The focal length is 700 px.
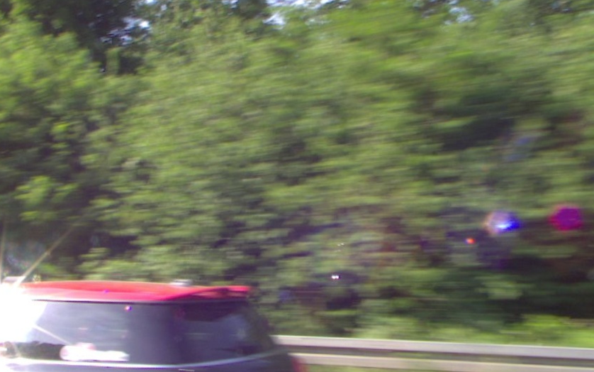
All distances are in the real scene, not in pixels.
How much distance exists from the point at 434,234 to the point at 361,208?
4.24 ft

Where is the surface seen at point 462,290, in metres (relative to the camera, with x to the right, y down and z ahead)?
(2.68, 1.65, 11.65)

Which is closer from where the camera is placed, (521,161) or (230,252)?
(521,161)

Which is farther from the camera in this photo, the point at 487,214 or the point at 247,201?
the point at 247,201

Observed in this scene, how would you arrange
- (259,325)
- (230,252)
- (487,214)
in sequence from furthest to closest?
(230,252) → (487,214) → (259,325)

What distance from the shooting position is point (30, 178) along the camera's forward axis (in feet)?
51.8

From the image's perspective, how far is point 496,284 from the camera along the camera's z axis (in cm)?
1107

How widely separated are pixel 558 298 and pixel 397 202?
2.84 metres

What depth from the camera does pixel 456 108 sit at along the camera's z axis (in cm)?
1328

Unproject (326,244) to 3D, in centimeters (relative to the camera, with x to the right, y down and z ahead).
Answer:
(46, 90, 1121)

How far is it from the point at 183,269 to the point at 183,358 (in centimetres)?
975

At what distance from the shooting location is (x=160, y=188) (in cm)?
1580

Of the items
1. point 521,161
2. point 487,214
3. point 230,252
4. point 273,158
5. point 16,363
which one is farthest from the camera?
point 230,252

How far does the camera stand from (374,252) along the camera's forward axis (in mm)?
12323

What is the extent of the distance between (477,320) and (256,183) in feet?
15.3

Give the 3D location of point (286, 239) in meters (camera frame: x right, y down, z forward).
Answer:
(-0.21, 0.93, 12.59)

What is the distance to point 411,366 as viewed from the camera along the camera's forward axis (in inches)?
274

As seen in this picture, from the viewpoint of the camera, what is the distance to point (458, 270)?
11.7m

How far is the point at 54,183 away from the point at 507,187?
9614mm

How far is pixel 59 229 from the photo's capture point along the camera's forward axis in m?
14.9

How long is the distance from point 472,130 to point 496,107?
1.94 ft

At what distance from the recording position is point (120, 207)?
51.1 ft

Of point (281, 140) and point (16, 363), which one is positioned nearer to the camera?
point (16, 363)
